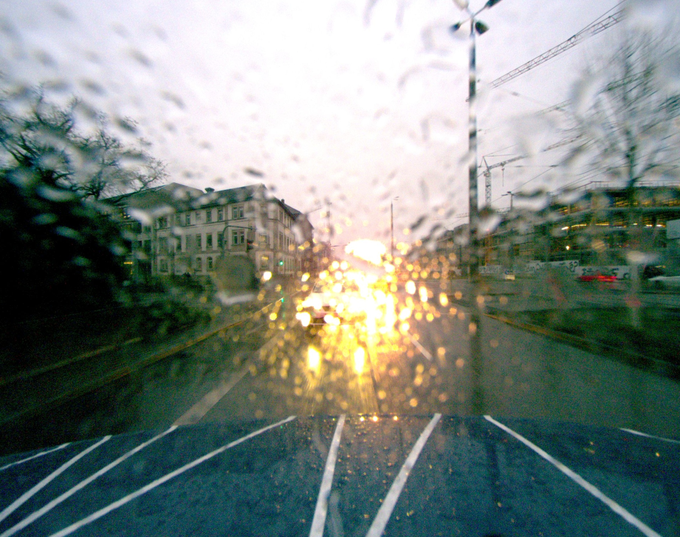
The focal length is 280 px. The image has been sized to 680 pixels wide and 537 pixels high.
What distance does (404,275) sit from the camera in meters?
39.6

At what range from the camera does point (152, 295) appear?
19703 millimetres

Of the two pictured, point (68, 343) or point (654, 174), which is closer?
point (68, 343)

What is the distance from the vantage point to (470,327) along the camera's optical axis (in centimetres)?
793

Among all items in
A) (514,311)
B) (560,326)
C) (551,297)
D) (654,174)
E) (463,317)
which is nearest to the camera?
(654,174)

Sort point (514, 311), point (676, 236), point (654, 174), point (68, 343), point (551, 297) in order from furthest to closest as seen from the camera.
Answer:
point (676, 236) > point (551, 297) > point (514, 311) > point (654, 174) > point (68, 343)

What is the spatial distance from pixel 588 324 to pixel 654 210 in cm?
6667

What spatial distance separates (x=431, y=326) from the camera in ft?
27.0

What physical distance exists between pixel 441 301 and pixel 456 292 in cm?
345

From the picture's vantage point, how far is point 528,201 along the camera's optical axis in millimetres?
69660

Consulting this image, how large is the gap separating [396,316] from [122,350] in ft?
25.7

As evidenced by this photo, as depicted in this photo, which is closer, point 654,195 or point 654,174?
point 654,174

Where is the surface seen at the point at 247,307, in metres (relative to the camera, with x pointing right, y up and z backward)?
(-4.06, -1.72, -12.38)

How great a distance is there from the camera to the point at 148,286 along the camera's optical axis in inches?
911

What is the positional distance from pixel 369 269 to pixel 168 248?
41959 mm

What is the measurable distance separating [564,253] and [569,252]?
3.80 feet

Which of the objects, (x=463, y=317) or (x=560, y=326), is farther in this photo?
(x=463, y=317)

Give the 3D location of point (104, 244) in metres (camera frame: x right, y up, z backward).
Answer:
(-5.33, 0.53, -6.45)

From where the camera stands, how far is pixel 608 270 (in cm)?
3570

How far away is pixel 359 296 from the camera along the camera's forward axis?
8.66 meters

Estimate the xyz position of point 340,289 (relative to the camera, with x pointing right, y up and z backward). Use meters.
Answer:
(0.01, -0.54, -7.32)

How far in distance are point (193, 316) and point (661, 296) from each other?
70.1 ft

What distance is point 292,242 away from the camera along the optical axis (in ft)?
179
